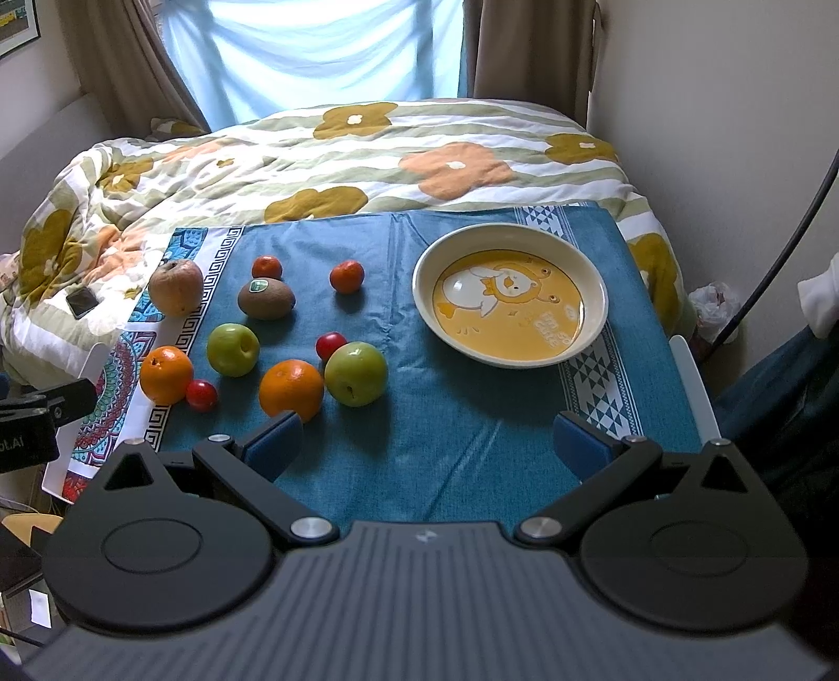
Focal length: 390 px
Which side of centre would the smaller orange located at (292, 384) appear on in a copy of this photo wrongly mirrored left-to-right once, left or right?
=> right
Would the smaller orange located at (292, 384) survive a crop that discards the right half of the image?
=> yes
